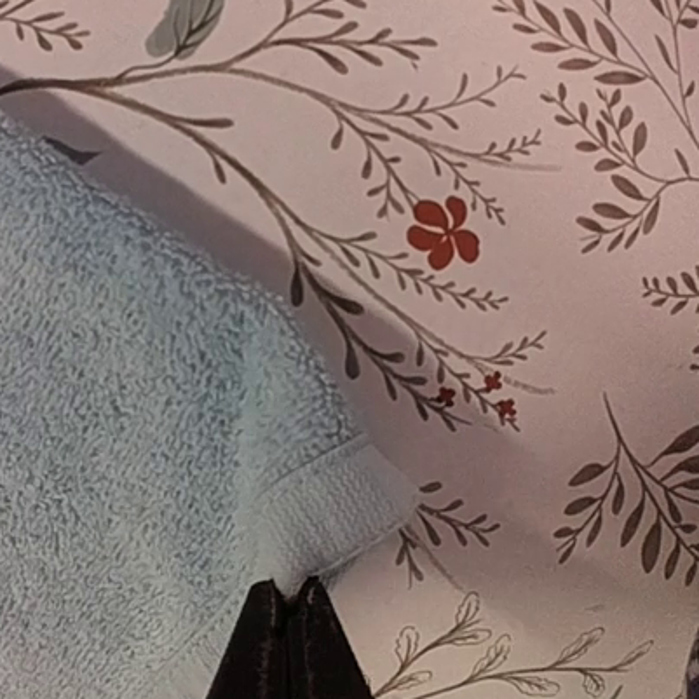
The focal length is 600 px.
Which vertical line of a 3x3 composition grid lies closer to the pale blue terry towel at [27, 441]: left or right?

left

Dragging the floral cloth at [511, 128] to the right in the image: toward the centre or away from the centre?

away from the centre

